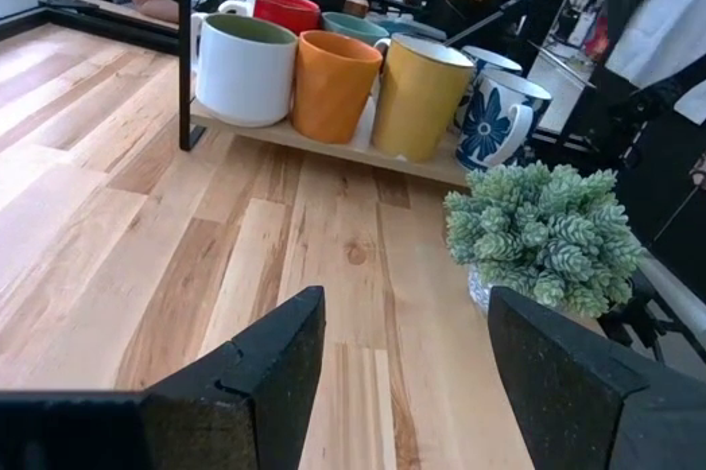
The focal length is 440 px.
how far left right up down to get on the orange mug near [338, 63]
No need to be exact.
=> 45 millimeters to the left / 64 millimeters up
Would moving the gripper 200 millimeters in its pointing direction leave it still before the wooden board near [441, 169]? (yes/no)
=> Yes
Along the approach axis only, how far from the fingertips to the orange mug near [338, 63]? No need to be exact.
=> 357 millimeters
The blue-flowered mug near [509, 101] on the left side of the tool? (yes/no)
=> No
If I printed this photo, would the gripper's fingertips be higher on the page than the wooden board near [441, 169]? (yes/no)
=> No
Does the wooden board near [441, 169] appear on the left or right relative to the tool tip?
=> Right
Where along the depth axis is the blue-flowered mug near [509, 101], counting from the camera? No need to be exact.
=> 462 millimeters
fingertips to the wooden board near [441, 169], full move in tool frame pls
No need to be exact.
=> 68 millimeters to the right / 51 millimeters down / 413 millimeters forward
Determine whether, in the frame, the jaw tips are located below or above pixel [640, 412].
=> Above
